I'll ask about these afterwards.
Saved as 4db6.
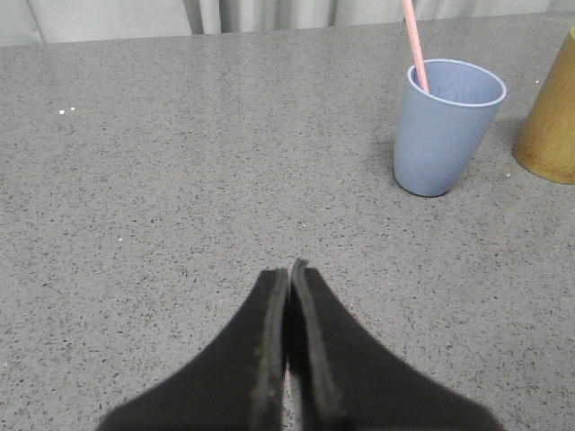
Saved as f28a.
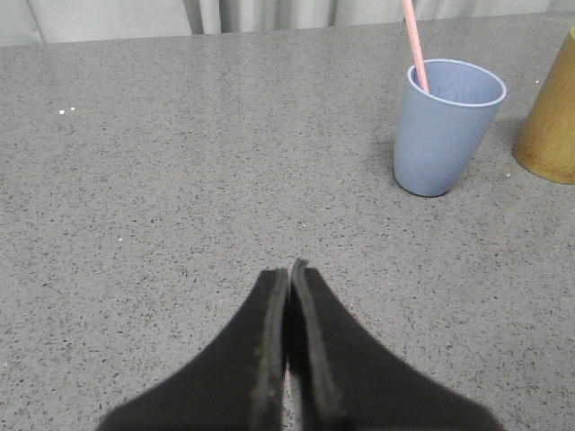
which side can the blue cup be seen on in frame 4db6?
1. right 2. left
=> 1
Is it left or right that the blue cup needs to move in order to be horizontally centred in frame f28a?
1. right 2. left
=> 2
